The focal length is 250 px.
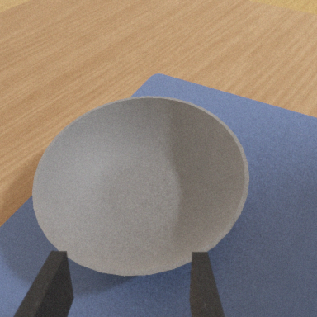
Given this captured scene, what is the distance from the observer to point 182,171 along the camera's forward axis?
0.804ft

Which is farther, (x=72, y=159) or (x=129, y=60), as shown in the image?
(x=129, y=60)

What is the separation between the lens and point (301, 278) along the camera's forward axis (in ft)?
0.609

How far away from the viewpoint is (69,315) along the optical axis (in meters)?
0.179

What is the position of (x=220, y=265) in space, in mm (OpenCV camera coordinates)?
(48, 83, 195)

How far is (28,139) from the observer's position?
294mm

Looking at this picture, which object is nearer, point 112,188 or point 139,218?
point 139,218

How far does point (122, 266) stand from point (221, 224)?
0.072 meters

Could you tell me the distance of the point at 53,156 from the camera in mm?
215

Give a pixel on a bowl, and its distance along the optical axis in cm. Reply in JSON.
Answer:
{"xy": [140, 185], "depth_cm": 23.9}

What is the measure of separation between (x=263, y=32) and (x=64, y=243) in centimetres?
42.9

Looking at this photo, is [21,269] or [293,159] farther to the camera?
[293,159]

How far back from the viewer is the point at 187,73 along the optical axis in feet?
1.166

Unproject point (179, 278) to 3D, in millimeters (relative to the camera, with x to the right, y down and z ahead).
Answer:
(16, 91, 190)

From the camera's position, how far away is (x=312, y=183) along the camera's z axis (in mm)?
234

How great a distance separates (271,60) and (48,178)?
13.21 inches

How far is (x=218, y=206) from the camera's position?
0.198 m

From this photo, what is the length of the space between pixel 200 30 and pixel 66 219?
0.386m
